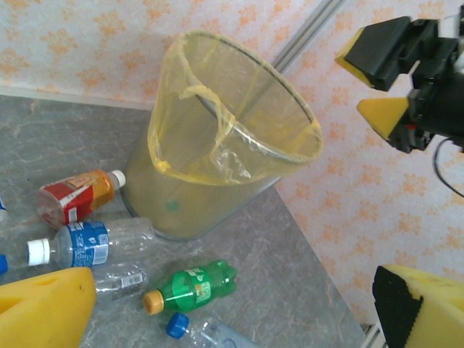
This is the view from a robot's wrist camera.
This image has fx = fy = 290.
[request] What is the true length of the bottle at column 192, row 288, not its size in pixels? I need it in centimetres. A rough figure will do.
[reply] I'd put the bottle at column 192, row 288 at 16 cm.
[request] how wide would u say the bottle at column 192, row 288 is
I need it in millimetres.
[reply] 57 mm or so.
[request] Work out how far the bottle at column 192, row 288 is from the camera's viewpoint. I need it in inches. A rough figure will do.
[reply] Around 17 in.
